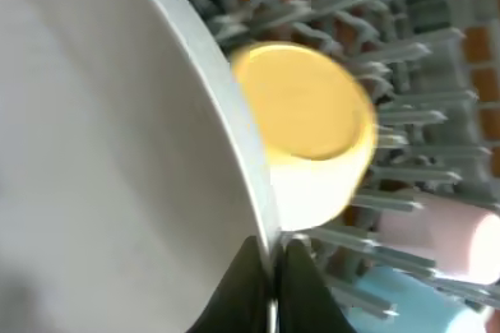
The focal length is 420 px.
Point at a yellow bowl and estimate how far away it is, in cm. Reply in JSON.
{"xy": [301, 128], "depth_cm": 22.8}
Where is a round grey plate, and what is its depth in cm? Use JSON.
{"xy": [54, 134], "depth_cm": 14.4}
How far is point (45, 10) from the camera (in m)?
0.12
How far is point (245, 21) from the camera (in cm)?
31.9
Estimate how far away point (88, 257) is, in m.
0.14
